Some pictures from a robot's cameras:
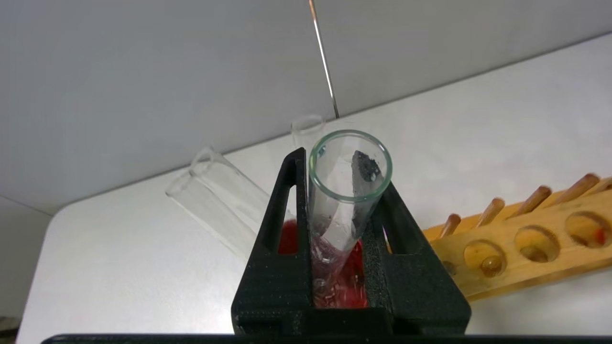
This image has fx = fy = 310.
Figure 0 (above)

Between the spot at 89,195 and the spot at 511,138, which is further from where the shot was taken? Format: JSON {"answer": "spot at 89,195"}
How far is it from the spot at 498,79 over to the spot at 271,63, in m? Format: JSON {"answer_m": 0.253}
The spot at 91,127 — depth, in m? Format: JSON {"answer_m": 0.302}
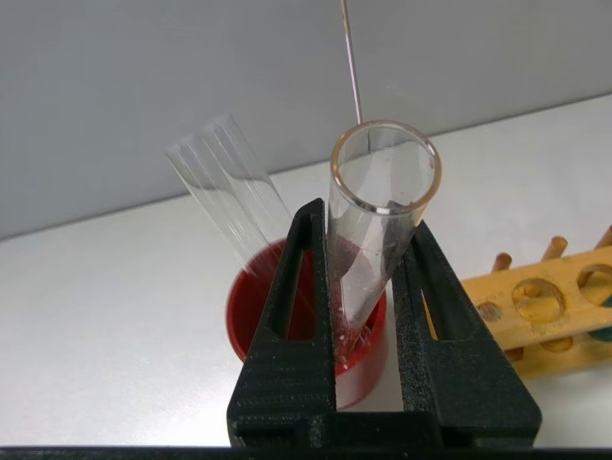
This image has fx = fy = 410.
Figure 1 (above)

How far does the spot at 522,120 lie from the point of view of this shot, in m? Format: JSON {"answer_m": 0.361}
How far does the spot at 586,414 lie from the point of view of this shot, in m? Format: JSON {"answer_m": 0.229}
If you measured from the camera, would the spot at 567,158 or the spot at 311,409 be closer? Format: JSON {"answer": "spot at 311,409"}
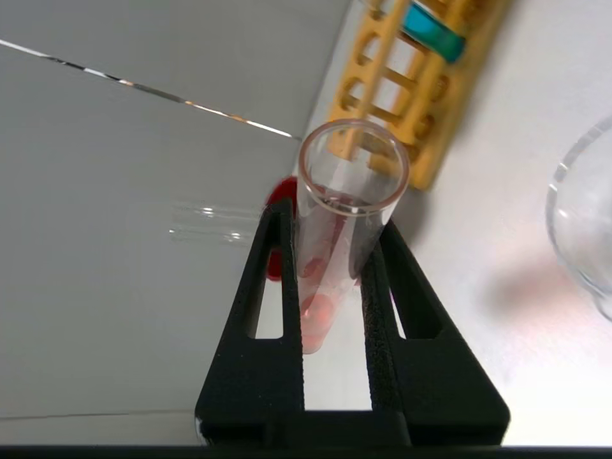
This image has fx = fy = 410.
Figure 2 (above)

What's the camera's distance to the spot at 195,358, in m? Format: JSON {"answer_m": 0.552}
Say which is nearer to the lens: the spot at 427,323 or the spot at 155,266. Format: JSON {"answer": "spot at 427,323"}
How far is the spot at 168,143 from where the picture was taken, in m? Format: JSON {"answer_m": 0.426}
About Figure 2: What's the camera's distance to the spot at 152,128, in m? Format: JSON {"answer_m": 0.411}
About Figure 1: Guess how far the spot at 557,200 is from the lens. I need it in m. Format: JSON {"answer_m": 0.309}
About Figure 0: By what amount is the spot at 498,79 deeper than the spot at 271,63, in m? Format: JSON {"answer_m": 0.060}
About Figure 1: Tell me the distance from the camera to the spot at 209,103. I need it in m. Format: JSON {"answer_m": 0.317}
